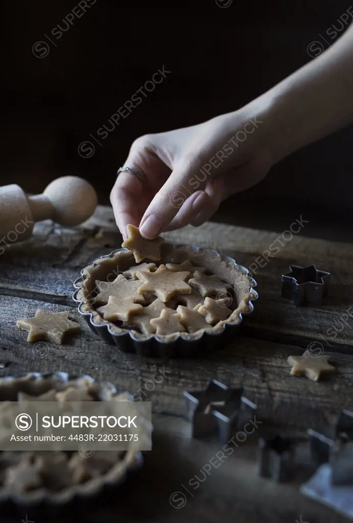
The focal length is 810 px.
max dimension of the fluted metal tart tin at pixel (x=176, y=340) ... 117 mm
the metal star cookie cutter at pixel (x=217, y=410) width (real) ... 40 mm
true length of the star-shaped dough cutout at pixel (x=48, y=326) ... 42 mm
